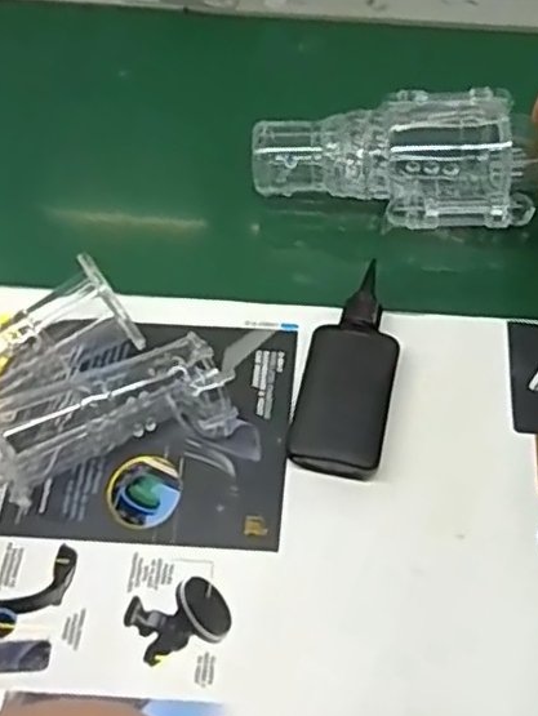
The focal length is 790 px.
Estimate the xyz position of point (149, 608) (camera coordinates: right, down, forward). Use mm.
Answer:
(-63, 134, 448)

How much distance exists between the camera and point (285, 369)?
1.675 feet

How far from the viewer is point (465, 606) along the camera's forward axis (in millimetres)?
441

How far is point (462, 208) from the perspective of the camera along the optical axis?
1.724 feet

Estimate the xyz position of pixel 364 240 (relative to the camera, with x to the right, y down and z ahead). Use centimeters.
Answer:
(7.4, -9.1, 59.6)

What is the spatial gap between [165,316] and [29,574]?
0.553ft

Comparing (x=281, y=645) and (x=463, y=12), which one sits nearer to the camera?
(x=281, y=645)

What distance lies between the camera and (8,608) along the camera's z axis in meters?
0.455

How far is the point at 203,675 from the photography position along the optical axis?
431 millimetres

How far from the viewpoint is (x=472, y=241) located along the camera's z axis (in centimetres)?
58.2

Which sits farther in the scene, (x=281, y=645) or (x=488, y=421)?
(x=488, y=421)

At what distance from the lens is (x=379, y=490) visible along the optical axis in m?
0.472

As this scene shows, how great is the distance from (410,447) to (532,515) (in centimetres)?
8.0

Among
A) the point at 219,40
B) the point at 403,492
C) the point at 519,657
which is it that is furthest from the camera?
the point at 219,40

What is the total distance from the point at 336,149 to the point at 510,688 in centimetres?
34.9

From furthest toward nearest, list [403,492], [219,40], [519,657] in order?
[219,40], [403,492], [519,657]

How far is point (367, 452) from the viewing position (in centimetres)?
46.6

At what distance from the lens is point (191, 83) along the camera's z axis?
0.704 meters

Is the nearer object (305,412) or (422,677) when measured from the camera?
(422,677)

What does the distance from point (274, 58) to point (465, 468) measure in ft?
1.309

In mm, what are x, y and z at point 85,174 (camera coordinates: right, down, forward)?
(-194, -198, 853)

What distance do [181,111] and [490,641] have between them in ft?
1.713
